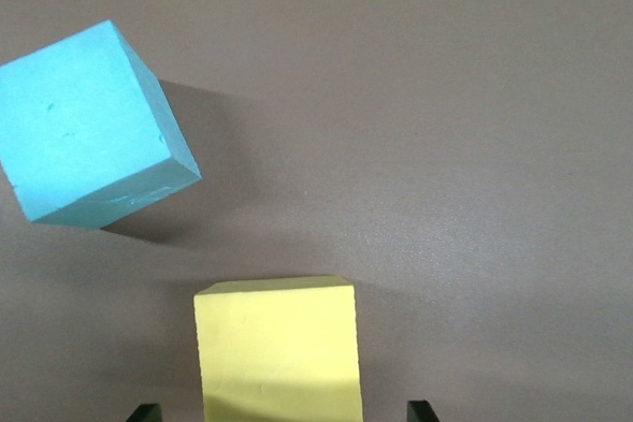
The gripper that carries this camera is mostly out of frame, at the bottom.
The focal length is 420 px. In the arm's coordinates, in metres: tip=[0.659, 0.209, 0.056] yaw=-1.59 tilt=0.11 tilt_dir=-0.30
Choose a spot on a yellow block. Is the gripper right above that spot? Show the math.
Yellow block: pixel (278, 350)
Where the gripper would land: (285, 406)
Offset right in the image ≈ -0.002 m
Offset up in the image ≈ 0.023 m
Image right, in the arm's axes = (cos(yaw), sin(yaw)) = (cos(-1.59), sin(-1.59)) = (-0.019, -1.000)
Image up, in the arm's axes = (-sin(yaw), cos(yaw)) = (1.000, -0.019)
Move = offset right × image right + offset up × image up = -0.002 × (-0.019, -1.000) + 0.023 × (1.000, -0.019) = (0.023, 0.002) m
Goal = tip + move = (0.659, 0.209) + (0.023, 0.002) = (0.682, 0.211) m
Distance to move = √(0.023² + 0.002²) = 0.023 m
Lined up (within 0.02 m)? 0.023 ≥ 0.02, so no
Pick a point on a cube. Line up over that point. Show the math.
Cube: pixel (75, 115)
Where the gripper would land: (285, 406)
Offset right in the image ≈ -0.080 m
Offset up in the image ≈ 0.115 m
Image right, in the arm's axes = (cos(yaw), sin(yaw)) = (cos(-1.59), sin(-1.59)) = (-0.019, -1.000)
Image up, in the arm's axes = (-sin(yaw), cos(yaw)) = (1.000, -0.019)
Move = offset right × image right + offset up × image up = -0.080 × (-0.019, -1.000) + 0.115 × (1.000, -0.019) = (0.117, 0.078) m
Goal = tip + move = (0.659, 0.209) + (0.117, 0.078) = (0.776, 0.287) m
Distance to move = √(0.117² + 0.078²) = 0.141 m
Lined up before moving (within 0.02 m)? 0.141 ≥ 0.02, so no
